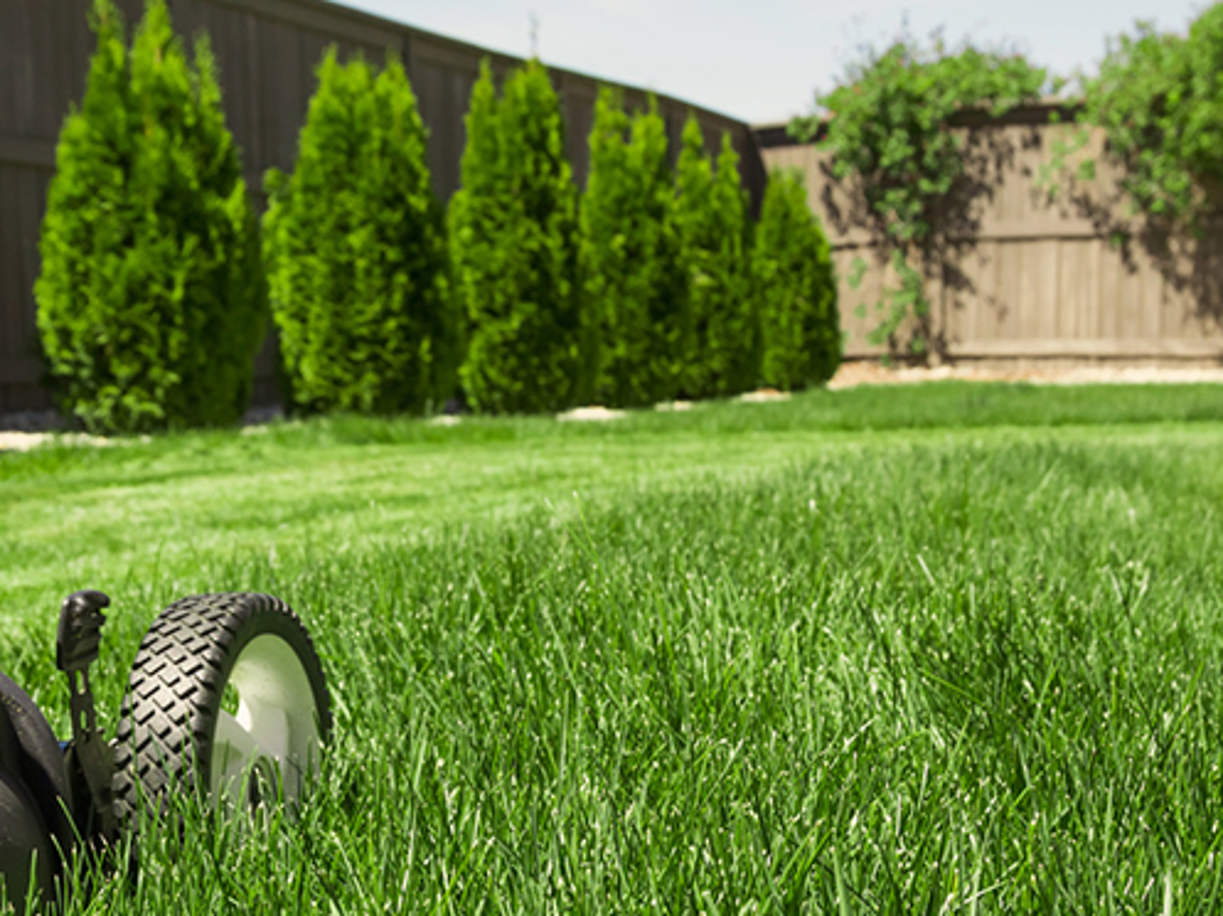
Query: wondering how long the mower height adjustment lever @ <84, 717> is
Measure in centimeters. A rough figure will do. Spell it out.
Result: Sixteen centimetres
